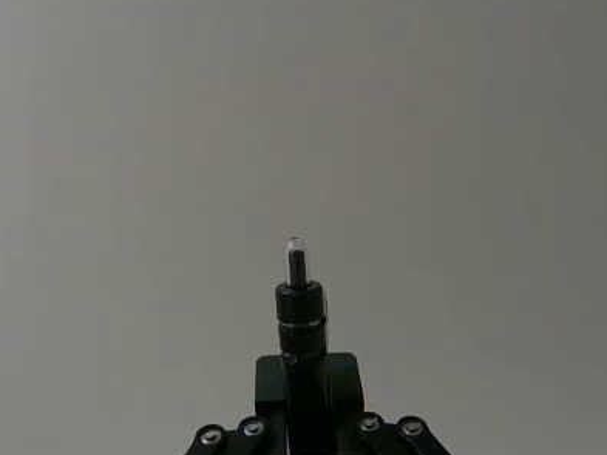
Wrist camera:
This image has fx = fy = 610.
| distance from camera to the black pen @ (295, 306) | 143 mm |
| pixel (525, 440) depth value | 309 mm |
| pixel (420, 398) depth (from camera) | 324 mm |
| nearer of pixel (193, 323) and pixel (241, 93) | Pixel (241, 93) |
